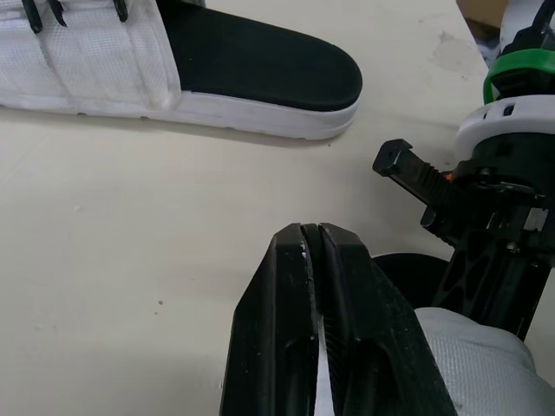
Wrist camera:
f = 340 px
<question>Say whether the spot at (x=88, y=29) is located less than 350 mm from the camera that shot this.</question>
<answer>yes</answer>
<question>Say whether the spot at (x=281, y=119) is located less than 98 mm from the camera that shot this.</question>
<answer>no</answer>
<question>Say whether the spot at (x=300, y=251) is located less than 30 mm from the camera that shot this.</question>
<answer>no</answer>
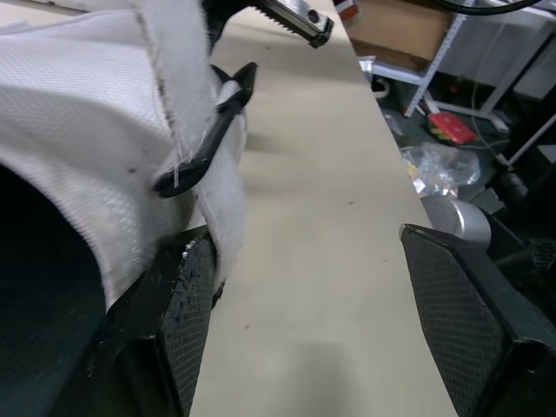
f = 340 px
<question>Say whether the spot at (x=75, y=110) is located less than 40 mm from the camera that shot this.</question>
<answer>no</answer>
<question>Say whether the spot at (x=197, y=200) is located less than 110 mm from the camera that shot this.</question>
<answer>yes</answer>
<question>Say whether the spot at (x=162, y=254) is located less than 160 mm from the camera that shot this.</question>
<answer>yes</answer>
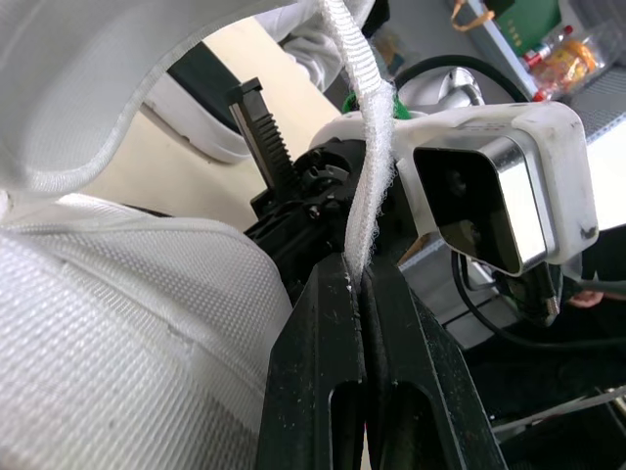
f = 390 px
<question>Say whether the spot at (x=543, y=206) is located less than 200 mm from the camera that shot this.</question>
<answer>yes</answer>
<question>Say whether the spot at (x=572, y=170) is located less than 200 mm from the camera that shot this.</question>
<answer>yes</answer>
<question>Say whether the spot at (x=79, y=290) is located less than 99 mm from the camera that shot this.</question>
<answer>yes</answer>
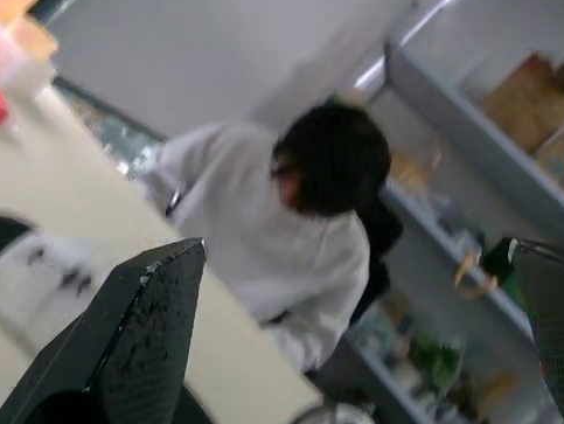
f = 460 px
<question>Say whether the spot at (x=55, y=259) is located less than 190 mm from the camera that shot this.</question>
<answer>no</answer>
<question>Say whether the spot at (x=0, y=139) is located less than 1000 mm from the camera that shot this.</question>
<answer>yes</answer>
<question>Say whether the spot at (x=267, y=140) is located less than 1700 mm from the camera that shot this.</question>
<answer>yes</answer>
